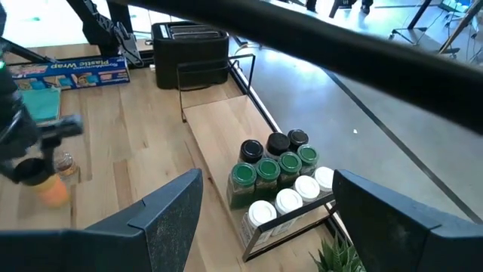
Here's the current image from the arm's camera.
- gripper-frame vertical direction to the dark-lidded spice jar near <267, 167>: down
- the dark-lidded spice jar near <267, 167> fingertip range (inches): 13.1
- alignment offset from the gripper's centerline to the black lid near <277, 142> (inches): right: 2.0, down: 4.7
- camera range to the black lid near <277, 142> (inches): 18.7
